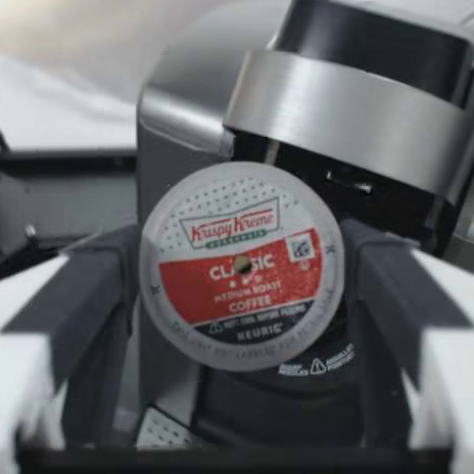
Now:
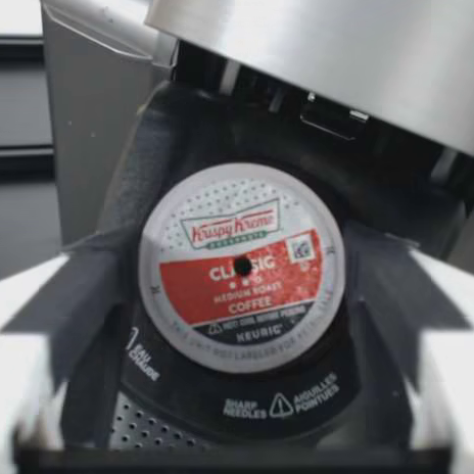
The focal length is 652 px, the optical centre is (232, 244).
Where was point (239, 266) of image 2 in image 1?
moved
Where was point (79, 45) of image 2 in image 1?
[164, 144]
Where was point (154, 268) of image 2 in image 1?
moved
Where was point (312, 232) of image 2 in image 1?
moved
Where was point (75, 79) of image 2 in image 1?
[160, 168]
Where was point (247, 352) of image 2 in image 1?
moved
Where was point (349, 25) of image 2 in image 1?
[345, 117]
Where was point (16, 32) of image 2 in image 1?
[80, 147]
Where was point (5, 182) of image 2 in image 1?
hidden
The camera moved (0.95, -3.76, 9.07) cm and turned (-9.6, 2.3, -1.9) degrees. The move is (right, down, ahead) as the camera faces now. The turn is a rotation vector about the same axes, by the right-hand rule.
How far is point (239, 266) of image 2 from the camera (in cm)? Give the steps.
Match in image 1: it moved, so can't triangulate
Depth by eye ≈ 12.0 cm
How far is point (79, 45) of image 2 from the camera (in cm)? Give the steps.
Match in image 1: (164, 144)
Lens distortion: small
With the camera's turn undone = (164, 144) rotated by (9.6, -2.3, 1.9) degrees = (139, 25)
Shift in x = 139 - 79 = 60 px
Pixels from centre = 139 - 232 = -93 px
Depth = (focal length * move right - pixels from centre * move ahead) / shift = (652 * 0.95 - (-93) * 9.07) / 60 = (619.4 - (-843.51)) / 60 = 1462.91 / 60 = 24.4 cm
